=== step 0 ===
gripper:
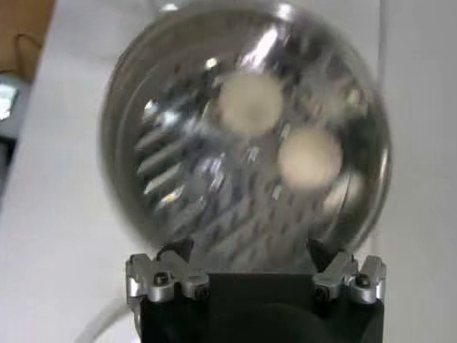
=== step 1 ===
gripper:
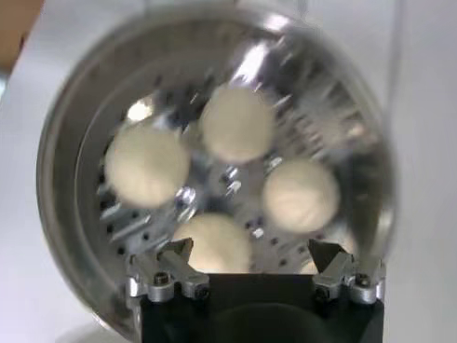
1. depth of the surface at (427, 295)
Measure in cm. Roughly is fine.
49
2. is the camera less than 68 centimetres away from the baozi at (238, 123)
yes
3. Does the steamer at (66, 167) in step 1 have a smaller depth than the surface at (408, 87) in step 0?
yes
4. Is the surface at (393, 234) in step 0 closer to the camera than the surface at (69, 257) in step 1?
no
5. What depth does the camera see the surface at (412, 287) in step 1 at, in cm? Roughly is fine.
49
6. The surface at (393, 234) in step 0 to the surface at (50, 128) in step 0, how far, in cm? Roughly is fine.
59
